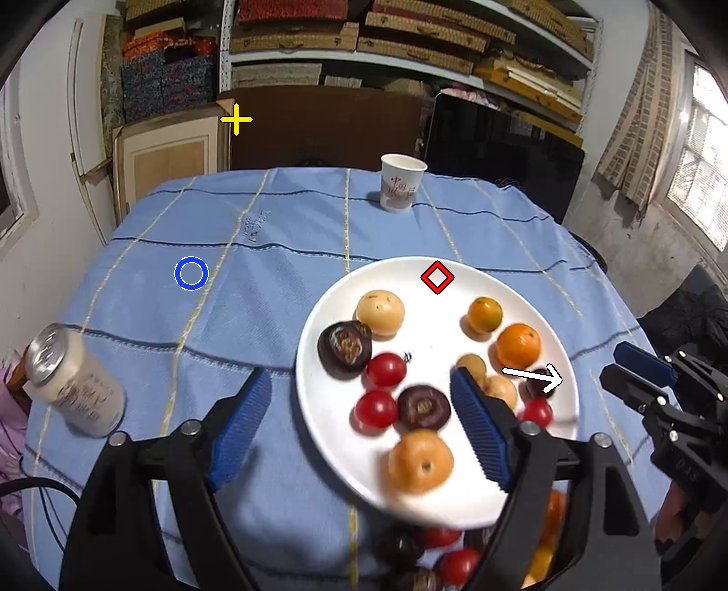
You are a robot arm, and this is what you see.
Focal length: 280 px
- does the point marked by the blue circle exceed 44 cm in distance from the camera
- No.
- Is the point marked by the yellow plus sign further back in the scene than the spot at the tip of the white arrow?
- Yes.
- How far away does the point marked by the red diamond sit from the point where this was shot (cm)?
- The point marked by the red diamond has a depth from the camera of 29.3 cm.
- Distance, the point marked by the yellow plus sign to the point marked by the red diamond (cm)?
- The distance from the point marked by the yellow plus sign to the point marked by the red diamond is 115.6 cm.
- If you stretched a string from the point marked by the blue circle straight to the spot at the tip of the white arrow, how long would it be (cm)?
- Measured in 3D, the distance from the point marked by the blue circle to the spot at the tip of the white arrow is 41.4 cm.
